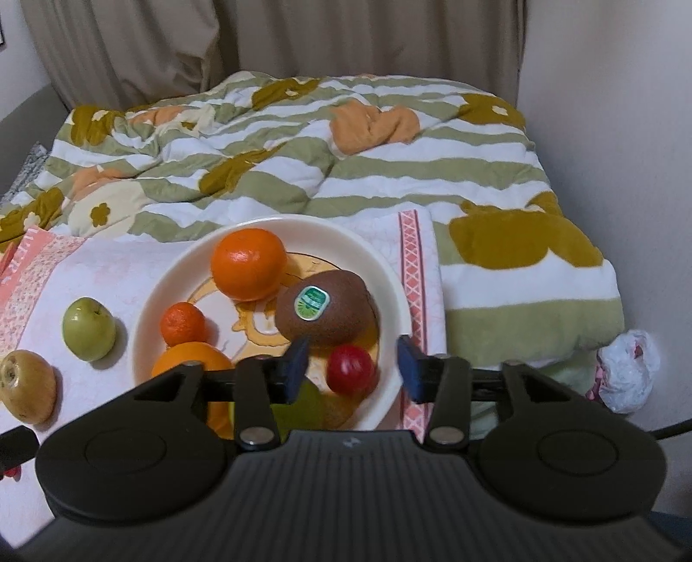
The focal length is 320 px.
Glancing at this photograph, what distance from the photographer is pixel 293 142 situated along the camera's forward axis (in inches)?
26.04

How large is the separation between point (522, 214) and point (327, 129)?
457 millimetres

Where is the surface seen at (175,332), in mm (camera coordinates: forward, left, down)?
(199, 122, 46)

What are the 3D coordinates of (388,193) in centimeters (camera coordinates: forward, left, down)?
(60.7, -7.4, -14.0)

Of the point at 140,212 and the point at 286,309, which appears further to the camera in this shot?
the point at 140,212

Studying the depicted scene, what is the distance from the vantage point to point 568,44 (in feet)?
1.786

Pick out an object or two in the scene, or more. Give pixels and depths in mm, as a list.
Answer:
- bowl (389,277): 210 mm
- kiwi (327,307): 187 mm
- red fruit (350,370): 170 mm

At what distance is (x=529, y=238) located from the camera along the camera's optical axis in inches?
14.64

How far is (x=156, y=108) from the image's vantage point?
3.045ft

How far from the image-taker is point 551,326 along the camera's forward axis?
0.326 metres

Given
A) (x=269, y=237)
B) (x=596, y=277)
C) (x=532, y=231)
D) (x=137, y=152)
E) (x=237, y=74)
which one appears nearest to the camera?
(x=269, y=237)

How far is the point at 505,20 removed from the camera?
778 millimetres

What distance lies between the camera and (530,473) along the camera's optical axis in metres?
0.041

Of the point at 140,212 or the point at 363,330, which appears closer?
the point at 363,330

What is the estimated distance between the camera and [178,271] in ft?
0.781

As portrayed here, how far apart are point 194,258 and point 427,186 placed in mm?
470

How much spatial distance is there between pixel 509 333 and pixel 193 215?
2.054ft

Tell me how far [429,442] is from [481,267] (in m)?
0.359
